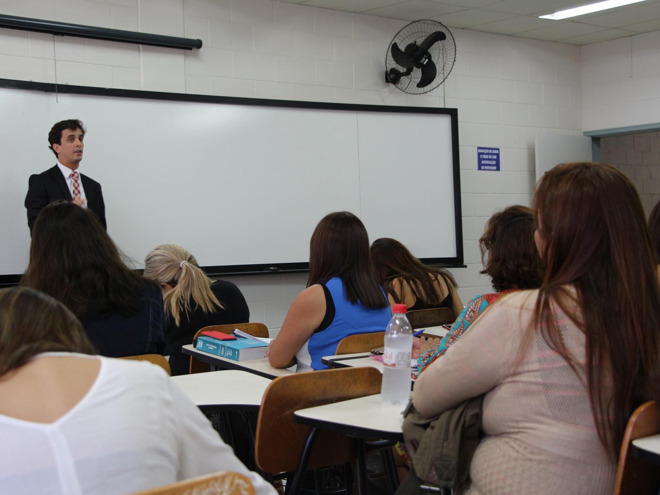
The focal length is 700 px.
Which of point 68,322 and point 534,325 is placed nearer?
point 68,322

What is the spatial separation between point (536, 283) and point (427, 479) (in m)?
0.95

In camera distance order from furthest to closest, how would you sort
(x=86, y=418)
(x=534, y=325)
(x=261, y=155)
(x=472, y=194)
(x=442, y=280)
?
(x=472, y=194)
(x=261, y=155)
(x=442, y=280)
(x=534, y=325)
(x=86, y=418)

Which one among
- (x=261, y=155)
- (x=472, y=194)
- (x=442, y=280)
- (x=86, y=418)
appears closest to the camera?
(x=86, y=418)

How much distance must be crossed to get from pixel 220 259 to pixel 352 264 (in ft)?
7.36

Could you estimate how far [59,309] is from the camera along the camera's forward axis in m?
1.10

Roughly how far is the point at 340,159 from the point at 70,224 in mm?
3158

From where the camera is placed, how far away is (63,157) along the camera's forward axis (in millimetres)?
4212

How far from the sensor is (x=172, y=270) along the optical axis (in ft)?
11.1

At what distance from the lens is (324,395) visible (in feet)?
6.23

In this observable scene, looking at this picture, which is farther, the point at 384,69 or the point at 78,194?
the point at 384,69

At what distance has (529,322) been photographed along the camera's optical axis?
141cm

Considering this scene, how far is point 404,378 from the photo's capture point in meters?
1.89

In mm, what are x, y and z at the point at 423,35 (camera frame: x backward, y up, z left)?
(-5452, 1650, -726)

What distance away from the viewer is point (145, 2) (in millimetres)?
4558

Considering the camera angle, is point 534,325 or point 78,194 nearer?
point 534,325

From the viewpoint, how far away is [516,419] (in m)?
1.44

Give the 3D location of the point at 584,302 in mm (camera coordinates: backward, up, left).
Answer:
(-1413, -110, -513)

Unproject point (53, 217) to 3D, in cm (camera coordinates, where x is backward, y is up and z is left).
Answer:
(-231, 10, 91)

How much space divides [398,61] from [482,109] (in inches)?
40.6

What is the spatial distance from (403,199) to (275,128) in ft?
3.95

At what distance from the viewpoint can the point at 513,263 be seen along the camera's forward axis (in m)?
2.26

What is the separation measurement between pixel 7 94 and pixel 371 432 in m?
3.43
